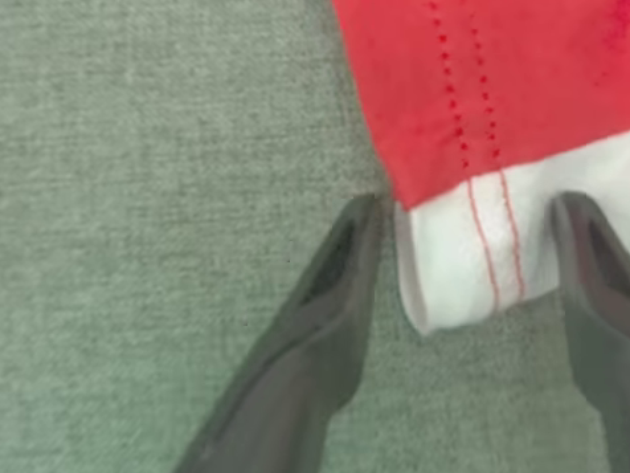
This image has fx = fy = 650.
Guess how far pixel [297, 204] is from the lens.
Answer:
10.7 centimeters
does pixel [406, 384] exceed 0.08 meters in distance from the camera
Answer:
yes
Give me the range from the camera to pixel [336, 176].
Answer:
10.8 centimeters
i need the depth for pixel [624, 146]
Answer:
10.7 centimeters
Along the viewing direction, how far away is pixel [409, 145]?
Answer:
11.0 centimeters
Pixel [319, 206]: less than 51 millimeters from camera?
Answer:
no
